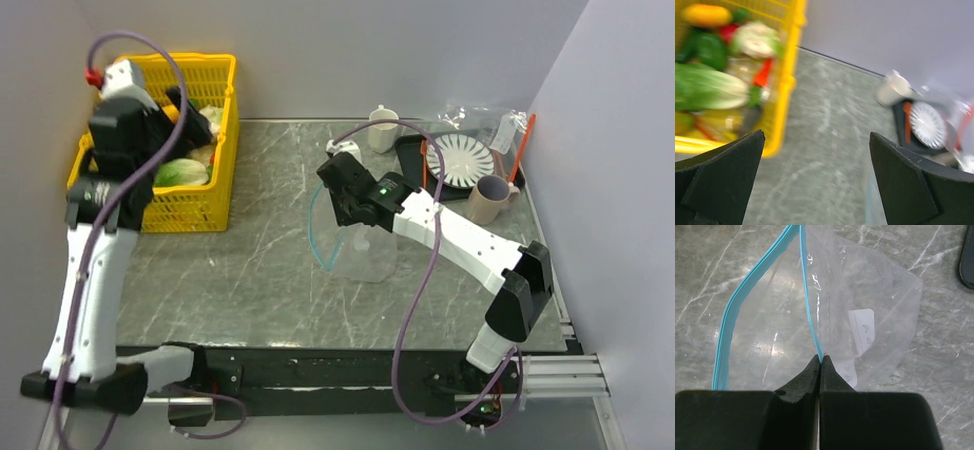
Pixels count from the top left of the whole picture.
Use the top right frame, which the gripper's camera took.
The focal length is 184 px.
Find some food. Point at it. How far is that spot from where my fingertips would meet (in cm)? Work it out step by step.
Where the fingertips would meet: at (816, 135), depth ≈ 14.9 cm
Food: at (707, 80), depth ≈ 41.7 cm
Ahead = object depth - fingertip depth = 41.7 - 14.9 = 26.8 cm
Right of the fingertips ≈ -26.1 cm
Down from the fingertips ≈ -9.5 cm
Straight-line distance = √(ahead² + right² + down²) = √(26.8² + (-26.1)² + (-9.5)²) = 38.6 cm
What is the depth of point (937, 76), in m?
0.765
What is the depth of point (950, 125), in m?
0.795
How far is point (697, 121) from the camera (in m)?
0.454
